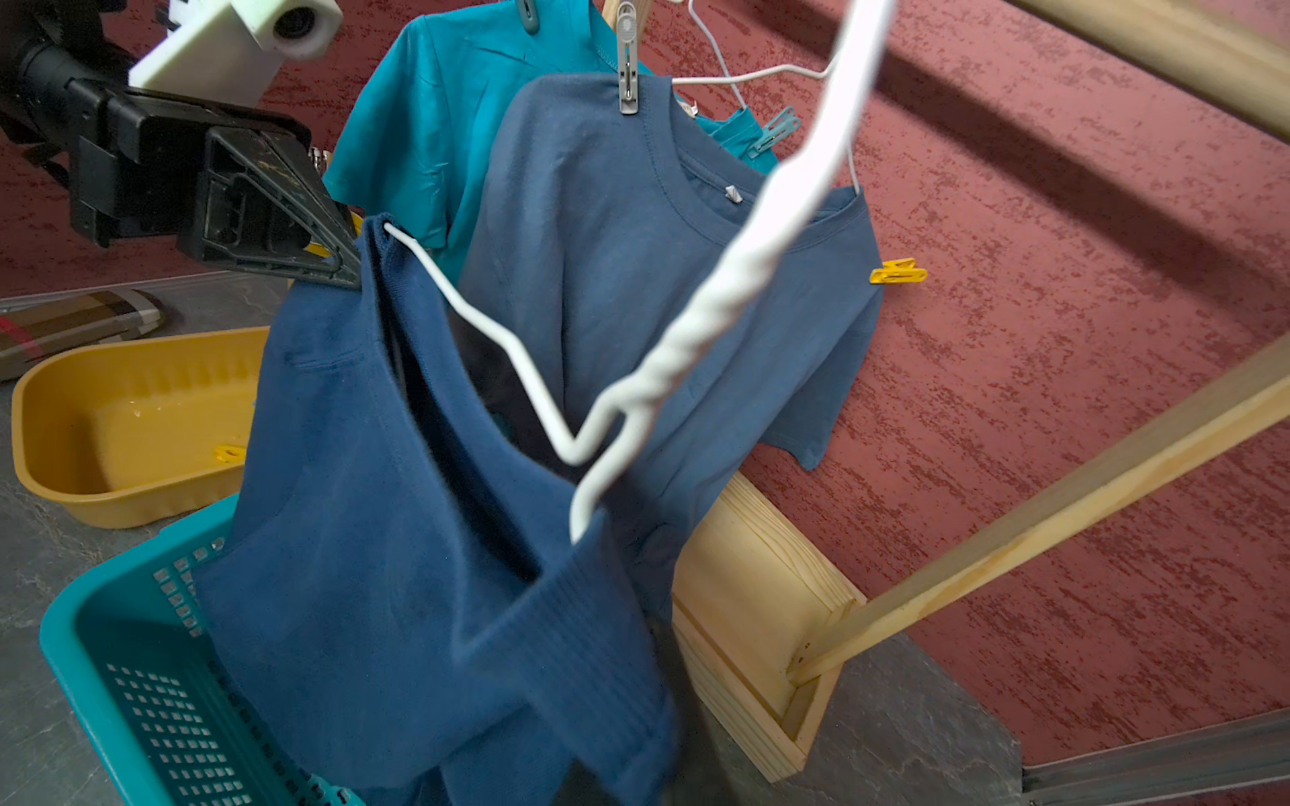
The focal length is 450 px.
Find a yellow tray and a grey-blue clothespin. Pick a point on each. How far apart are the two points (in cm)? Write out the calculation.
Yellow tray: pixel (132, 415), depth ≈ 44.1 cm
Grey-blue clothespin: pixel (786, 121), depth ≈ 45.8 cm
Gap across the image ≈ 70.1 cm
Depth gap = 45.8 − 44.1 = 1.7 cm
Distance = √(gap across the image² + depth gap²) = √(70.1² + 1.7²) = 70.1 cm
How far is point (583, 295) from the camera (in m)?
0.397
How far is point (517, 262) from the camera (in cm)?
36.0
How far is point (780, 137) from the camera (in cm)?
46.7
